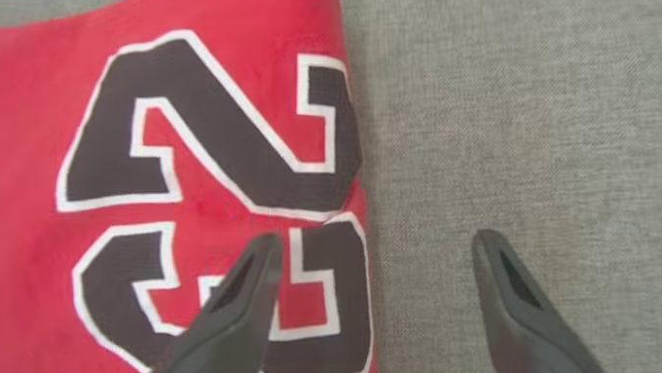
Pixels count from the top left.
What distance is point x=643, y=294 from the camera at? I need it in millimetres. 120
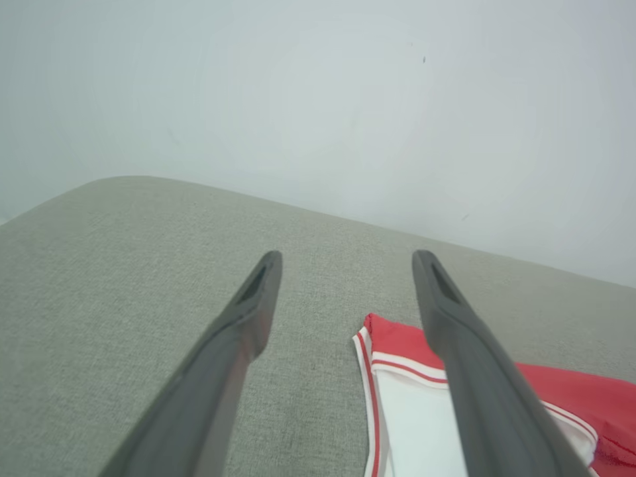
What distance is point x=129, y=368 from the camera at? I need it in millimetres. 219
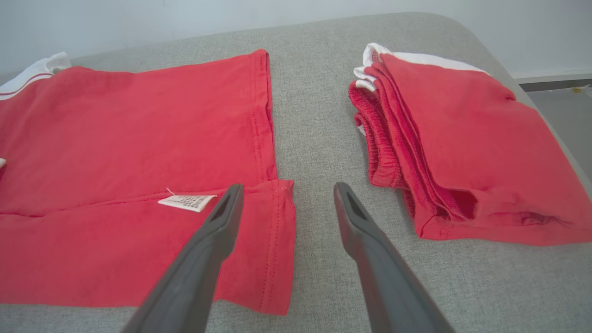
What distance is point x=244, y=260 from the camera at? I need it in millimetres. 152
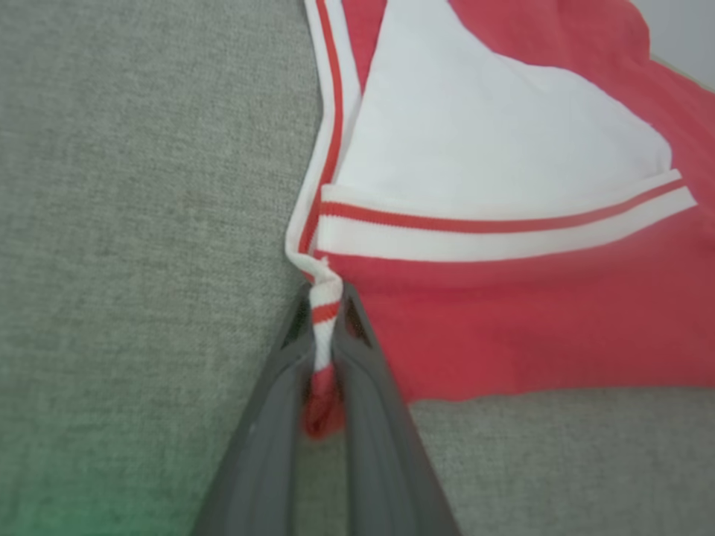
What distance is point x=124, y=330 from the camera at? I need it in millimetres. 78
